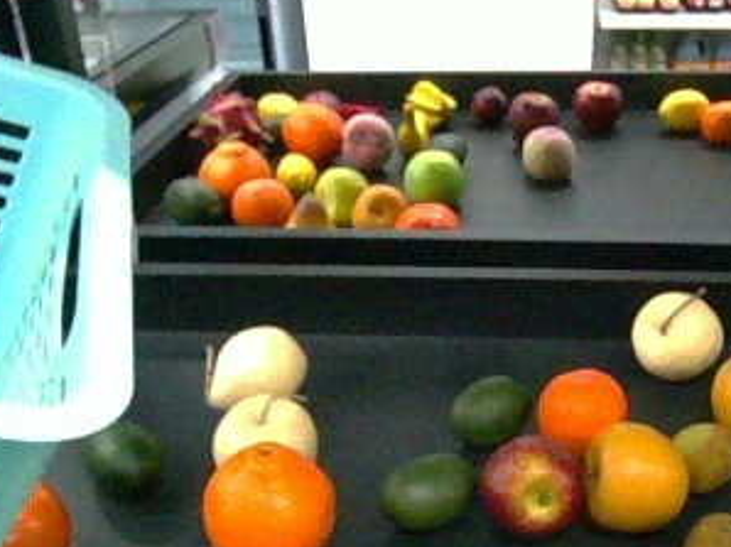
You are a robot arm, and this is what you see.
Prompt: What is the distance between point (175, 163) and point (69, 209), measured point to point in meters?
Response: 1.10 m

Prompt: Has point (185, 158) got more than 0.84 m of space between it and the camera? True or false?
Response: true

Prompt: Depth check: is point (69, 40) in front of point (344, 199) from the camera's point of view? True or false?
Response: true

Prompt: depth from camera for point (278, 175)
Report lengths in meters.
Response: 1.56 m

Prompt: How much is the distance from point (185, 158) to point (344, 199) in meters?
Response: 0.40 m

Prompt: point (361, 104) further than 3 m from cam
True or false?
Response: false

